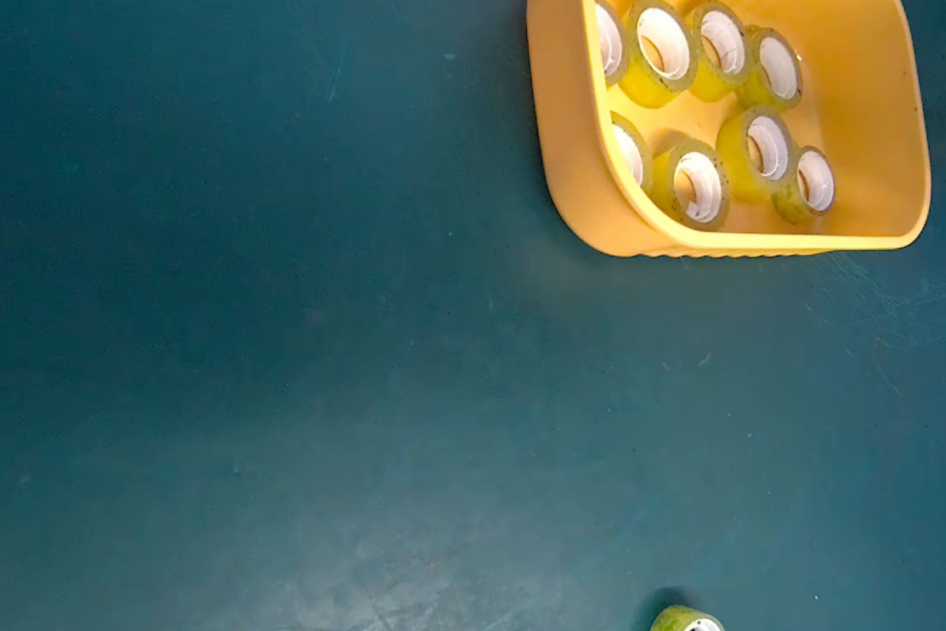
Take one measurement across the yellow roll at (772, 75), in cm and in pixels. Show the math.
True size ≈ 4.3 cm
Edges: (768, 105), (779, 34)
Apparent size = √((779 - 768)² + (105 - 34)²) = 72 px
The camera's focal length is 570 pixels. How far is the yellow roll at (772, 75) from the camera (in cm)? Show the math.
Depth = focal length · true size / apparent size = 570 · 4.3 / 72 = 34.0 cm
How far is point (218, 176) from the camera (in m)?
0.20
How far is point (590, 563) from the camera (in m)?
0.26
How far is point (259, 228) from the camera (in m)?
0.21
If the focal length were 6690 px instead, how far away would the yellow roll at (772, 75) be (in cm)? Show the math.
Depth = focal length · true size / apparent size = 6690 · 4.3 / 72 = 399.5 cm
